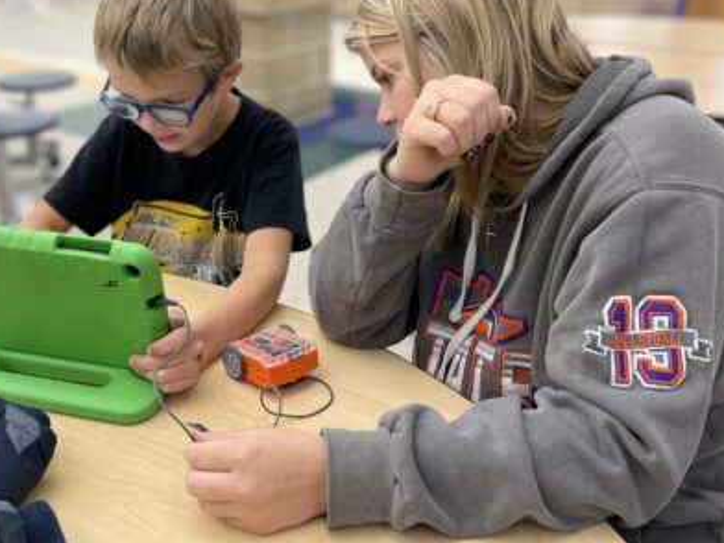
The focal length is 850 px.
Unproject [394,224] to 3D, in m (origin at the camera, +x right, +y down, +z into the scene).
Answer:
(0.04, -0.06, 1.01)

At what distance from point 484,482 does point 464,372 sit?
0.30 metres

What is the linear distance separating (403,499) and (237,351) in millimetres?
326

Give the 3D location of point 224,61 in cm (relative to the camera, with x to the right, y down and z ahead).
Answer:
(-22, -33, 134)

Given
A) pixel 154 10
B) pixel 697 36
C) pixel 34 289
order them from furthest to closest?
pixel 697 36 → pixel 154 10 → pixel 34 289

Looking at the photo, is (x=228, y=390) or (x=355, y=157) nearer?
(x=228, y=390)

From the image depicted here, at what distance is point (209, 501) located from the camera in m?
0.78

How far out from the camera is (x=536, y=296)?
39.6 inches

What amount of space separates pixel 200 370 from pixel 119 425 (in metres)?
0.13

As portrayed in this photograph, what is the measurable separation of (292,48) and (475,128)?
4020mm

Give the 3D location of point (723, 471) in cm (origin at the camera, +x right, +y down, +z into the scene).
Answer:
(40, 22, 97)

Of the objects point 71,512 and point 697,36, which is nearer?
point 71,512

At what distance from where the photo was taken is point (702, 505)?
954mm

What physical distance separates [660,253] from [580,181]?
0.13m

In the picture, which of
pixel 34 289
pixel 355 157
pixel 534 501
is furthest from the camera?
pixel 355 157

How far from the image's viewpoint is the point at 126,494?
83 cm

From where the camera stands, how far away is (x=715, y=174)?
82 cm

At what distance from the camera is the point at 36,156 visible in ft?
13.3

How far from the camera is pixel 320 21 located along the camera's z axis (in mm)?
4838

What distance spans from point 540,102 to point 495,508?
1.46 feet

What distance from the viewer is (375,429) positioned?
88 cm

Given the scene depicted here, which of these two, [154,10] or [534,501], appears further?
[154,10]

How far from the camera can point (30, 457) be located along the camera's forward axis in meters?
0.80
